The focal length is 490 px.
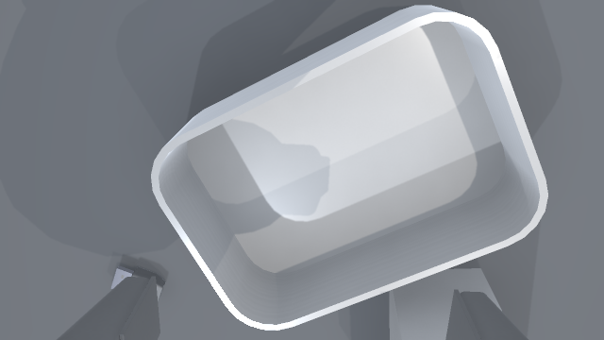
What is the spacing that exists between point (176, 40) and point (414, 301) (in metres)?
0.16

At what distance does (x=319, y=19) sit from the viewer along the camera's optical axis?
8.41 inches

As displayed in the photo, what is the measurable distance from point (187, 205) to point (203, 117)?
4.1 cm

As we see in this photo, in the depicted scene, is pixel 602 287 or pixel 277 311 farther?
pixel 602 287

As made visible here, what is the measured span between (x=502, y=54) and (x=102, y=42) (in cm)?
17.9

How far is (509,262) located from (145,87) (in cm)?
20.0

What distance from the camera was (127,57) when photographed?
0.23 meters

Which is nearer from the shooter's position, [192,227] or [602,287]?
[192,227]

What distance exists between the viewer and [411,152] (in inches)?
9.06

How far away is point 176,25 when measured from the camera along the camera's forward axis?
0.716 feet

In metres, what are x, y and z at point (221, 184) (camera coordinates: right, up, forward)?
(-0.040, -0.007, 0.242)

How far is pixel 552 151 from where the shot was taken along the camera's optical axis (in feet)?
0.75

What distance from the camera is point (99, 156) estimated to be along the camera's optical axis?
9.61 inches

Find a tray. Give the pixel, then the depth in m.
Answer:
[355, 170], 0.235 m

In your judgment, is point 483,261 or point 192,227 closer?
point 192,227

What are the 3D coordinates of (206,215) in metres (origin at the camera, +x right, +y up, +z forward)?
(-0.045, -0.022, 0.231)

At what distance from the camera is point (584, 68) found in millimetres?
214

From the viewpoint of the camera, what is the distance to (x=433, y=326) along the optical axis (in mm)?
215
